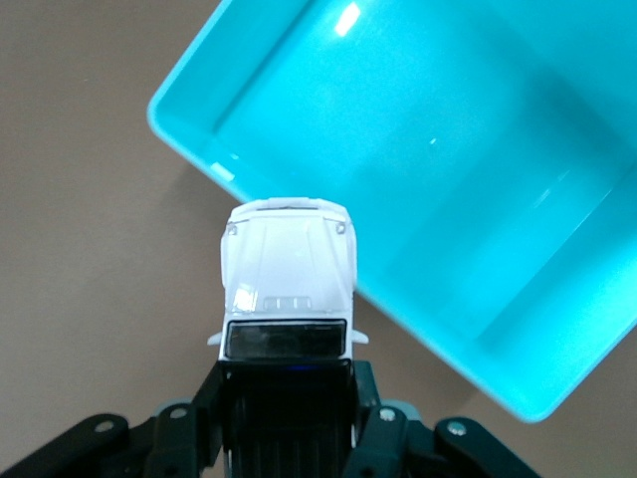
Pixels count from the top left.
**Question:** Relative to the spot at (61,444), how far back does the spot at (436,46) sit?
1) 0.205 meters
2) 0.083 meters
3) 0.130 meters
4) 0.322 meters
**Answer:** 1) 0.205 meters

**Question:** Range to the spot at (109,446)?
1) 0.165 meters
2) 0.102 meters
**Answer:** 2) 0.102 meters

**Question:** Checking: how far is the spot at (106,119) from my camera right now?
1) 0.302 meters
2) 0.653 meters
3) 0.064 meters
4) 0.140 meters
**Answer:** 1) 0.302 meters

